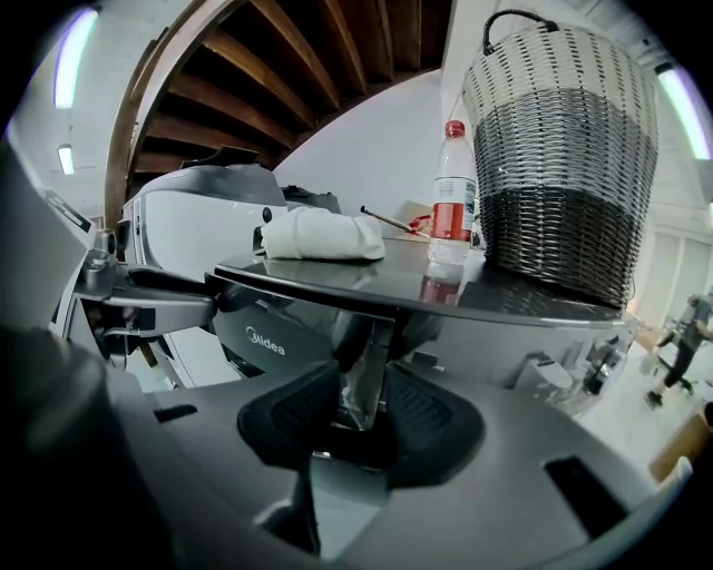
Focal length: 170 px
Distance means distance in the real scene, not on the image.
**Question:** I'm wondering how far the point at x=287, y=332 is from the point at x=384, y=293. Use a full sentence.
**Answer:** Measured point to point, the point at x=384, y=293 and the point at x=287, y=332 are 8.1cm apart.

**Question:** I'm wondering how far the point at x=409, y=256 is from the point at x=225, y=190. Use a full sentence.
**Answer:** Measured point to point, the point at x=225, y=190 and the point at x=409, y=256 are 48.3cm apart.

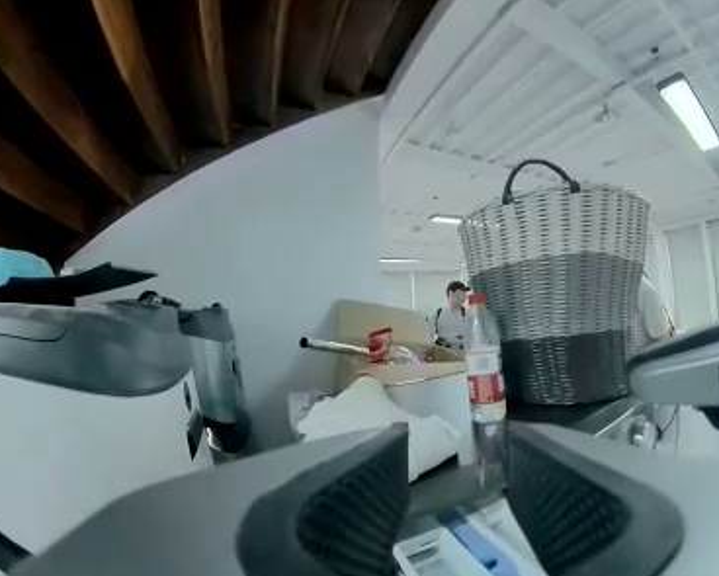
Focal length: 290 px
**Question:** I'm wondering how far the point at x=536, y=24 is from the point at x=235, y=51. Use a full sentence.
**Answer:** Measured point to point, the point at x=235, y=51 and the point at x=536, y=24 are 137.8cm apart.

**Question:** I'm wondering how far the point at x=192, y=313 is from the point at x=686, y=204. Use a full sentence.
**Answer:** Measured point to point, the point at x=686, y=204 and the point at x=192, y=313 are 537.5cm apart.

